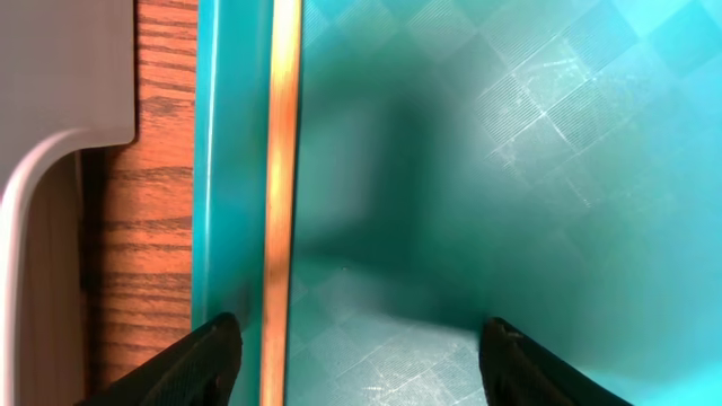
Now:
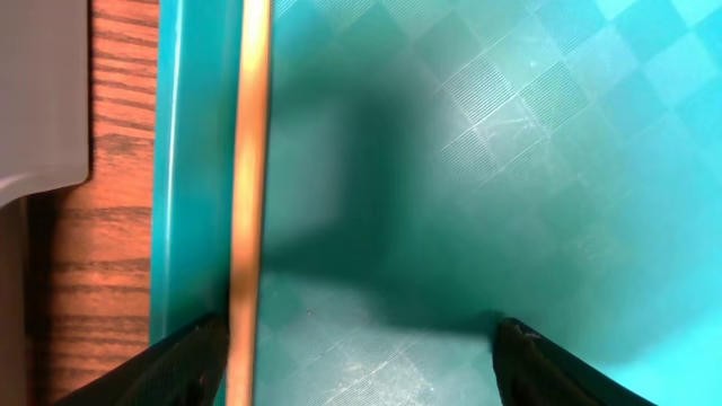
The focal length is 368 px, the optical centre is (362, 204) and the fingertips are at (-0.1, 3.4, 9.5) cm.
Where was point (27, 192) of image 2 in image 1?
[81, 146]
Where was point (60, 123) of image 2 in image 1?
[110, 85]
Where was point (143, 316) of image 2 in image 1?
[186, 275]
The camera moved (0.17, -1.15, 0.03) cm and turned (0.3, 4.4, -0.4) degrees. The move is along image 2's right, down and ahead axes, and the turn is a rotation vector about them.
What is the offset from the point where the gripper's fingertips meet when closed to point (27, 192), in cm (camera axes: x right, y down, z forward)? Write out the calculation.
Match in image 1: (81, 146)
Lens distortion: small
With the camera's turn undone = (81, 146) rotated by (-0.3, -4.4, 0.4) degrees = (34, 142)
Shift in y = 142 - 192 = -50 px
Pixels from centre = 142 - 204 = -62 px
Depth = (focal length · move down - pixels from centre · move ahead) / shift = (368 · (-1.15) - (-62) · 0.03) / (-50) = (-423.2 - (-1.86)) / (-50) = -421.34 / (-50) = 8.4 cm
Right of the camera = (x - centre x) · depth / focal length = (27 - 362) · 8.4 / 368 = -7.6 cm
Down from the camera = (y - centre y) · depth / focal length = (192 - 204) · 8.4 / 368 = -0.3 cm
From the fingertips = (right, down, depth) - fingertips = (-7.6, -0.3, 8.4) - (-0.1, 3.4, 9.5) = (-7.5, -3.7, -1.1) cm
Is that point where the fingertips would close? no
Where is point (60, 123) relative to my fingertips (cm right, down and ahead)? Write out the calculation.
Match in image 1: (110, 85)
Lens distortion: small
With the camera's turn undone = (110, 85) rotated by (-0.3, -4.4, 0.4) degrees = (67, 78)
Shift in y = 78 - 123 = -45 px
Pixels from centre = 78 - 204 = -126 px
Depth = (focal length · move down - pixels from centre · move ahead) / shift = (368 · (-1.15) - (-126) · 0.03) / (-45) = (-423.2 - (-3.78)) / (-45) = -419.42 / (-45) = 9.3 cm
Right of the camera ≈ -7.8 cm
Down from the camera ≈ -2.1 cm
From the fingertips = (right, down, depth) - fingertips = (-7.8, -2.1, 9.3) - (-0.1, 3.4, 9.5) = (-7.7, -5.5, -0.2) cm
Is that point where the fingertips would close? no
